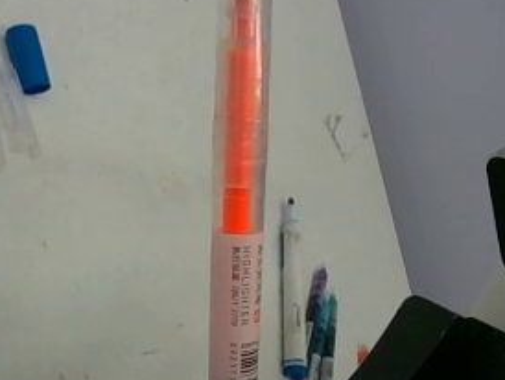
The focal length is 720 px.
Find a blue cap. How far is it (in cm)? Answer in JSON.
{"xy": [23, 41], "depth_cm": 34.6}
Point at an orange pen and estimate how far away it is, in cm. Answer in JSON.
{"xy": [244, 47], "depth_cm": 12.3}
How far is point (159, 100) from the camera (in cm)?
44.5
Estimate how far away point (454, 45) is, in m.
0.740
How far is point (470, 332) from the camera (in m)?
0.201
